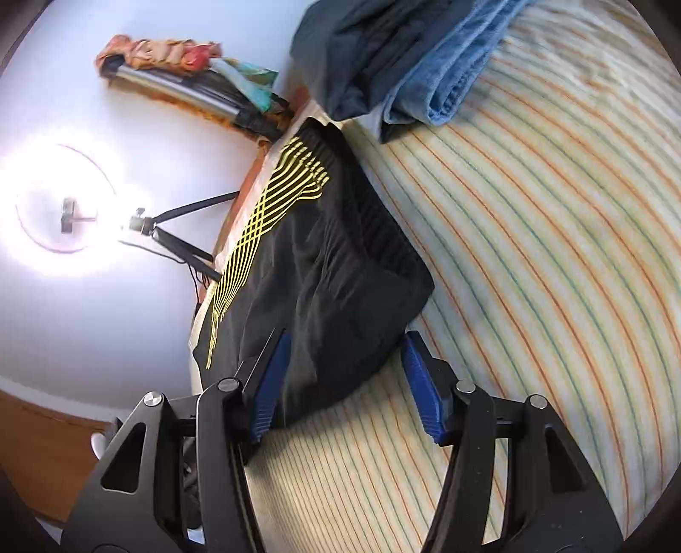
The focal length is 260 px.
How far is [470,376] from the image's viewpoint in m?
0.088

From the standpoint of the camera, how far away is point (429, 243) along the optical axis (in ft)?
0.383

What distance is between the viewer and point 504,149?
0.299ft

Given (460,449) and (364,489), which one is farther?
(364,489)

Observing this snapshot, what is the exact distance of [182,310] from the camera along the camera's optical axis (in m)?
0.607

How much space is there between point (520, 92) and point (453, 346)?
125 millimetres

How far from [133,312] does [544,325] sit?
2.566ft

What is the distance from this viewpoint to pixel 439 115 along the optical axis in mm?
112

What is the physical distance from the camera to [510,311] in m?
0.081

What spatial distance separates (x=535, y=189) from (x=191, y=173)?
440mm

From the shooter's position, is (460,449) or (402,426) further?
(402,426)

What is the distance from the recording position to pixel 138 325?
0.578 metres

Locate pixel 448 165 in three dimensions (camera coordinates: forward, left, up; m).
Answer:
(0.115, -0.054, 0.052)

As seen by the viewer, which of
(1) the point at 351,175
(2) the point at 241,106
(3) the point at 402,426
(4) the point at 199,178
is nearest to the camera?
(3) the point at 402,426

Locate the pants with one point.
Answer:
[332,272]

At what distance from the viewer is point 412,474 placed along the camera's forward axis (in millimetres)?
91

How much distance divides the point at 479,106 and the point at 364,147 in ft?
0.281

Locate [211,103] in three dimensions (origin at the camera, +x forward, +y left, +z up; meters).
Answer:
(0.237, 0.151, 0.198)

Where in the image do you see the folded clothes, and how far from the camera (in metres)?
[404,64], 0.095 metres
